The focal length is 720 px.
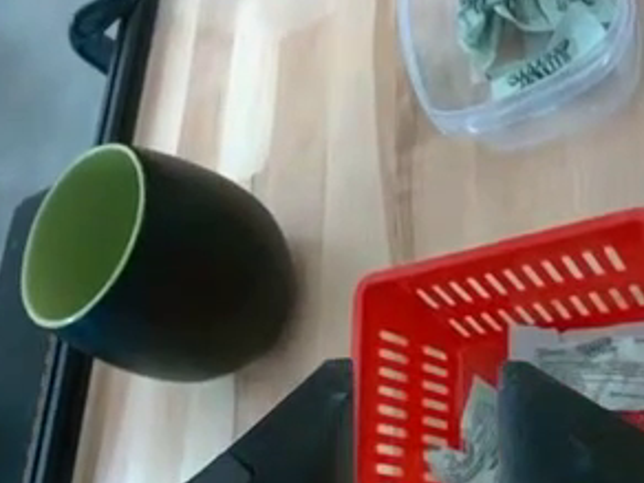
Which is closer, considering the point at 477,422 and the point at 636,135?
the point at 477,422

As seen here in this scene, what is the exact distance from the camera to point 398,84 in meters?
0.38

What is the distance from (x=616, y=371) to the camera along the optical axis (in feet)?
0.79

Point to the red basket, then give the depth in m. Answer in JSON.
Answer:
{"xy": [391, 336], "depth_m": 0.267}

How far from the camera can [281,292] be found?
1.138 ft

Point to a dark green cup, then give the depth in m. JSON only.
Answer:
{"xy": [155, 265], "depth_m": 0.292}

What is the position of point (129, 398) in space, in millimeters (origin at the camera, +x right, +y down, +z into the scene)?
(-112, 92, 421)

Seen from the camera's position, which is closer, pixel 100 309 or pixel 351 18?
pixel 100 309

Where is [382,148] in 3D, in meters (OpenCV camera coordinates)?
(0.031, -0.047, 0.367)

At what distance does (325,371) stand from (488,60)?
27.1cm

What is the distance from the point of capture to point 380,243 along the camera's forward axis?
1.128 ft

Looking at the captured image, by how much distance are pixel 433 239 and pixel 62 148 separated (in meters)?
2.36

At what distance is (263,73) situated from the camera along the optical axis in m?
0.46

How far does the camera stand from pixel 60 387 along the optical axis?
442 millimetres

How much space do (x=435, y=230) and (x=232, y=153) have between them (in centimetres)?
16.8

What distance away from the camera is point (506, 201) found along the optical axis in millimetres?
307

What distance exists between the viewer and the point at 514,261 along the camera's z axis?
236 millimetres

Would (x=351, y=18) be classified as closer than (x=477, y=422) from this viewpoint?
No

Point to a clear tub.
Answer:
(428, 49)

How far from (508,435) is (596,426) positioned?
0.75 inches
